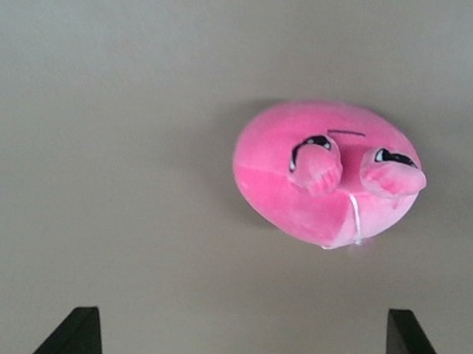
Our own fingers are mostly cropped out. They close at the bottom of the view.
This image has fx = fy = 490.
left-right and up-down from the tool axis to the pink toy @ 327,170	Right: 5.2 centimetres / up: 2.9 centimetres.
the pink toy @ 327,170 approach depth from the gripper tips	22.6 centimetres.
